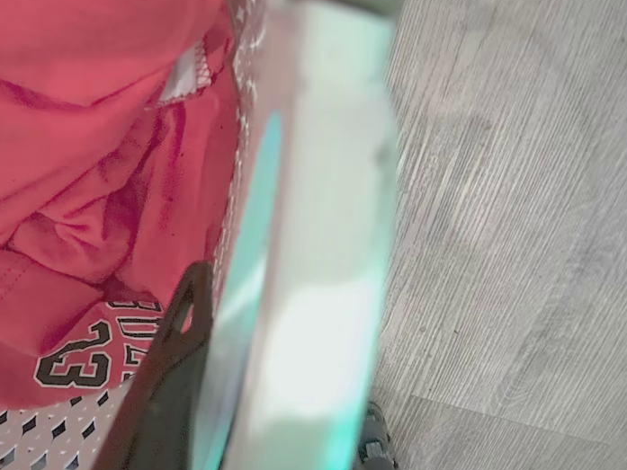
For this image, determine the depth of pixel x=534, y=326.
Depth: 41.4 centimetres.
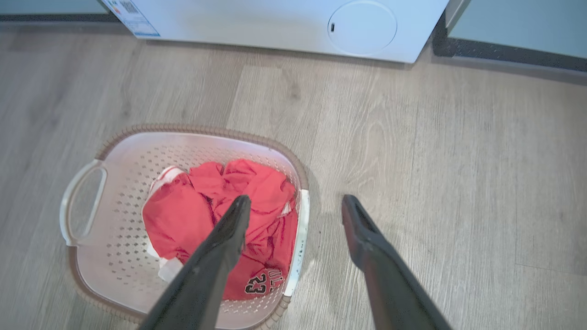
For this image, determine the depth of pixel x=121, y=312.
Depth: 24.5 centimetres.
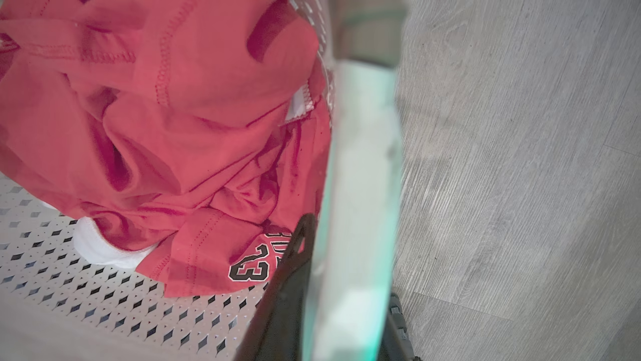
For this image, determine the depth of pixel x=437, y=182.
Depth: 39.2 centimetres.
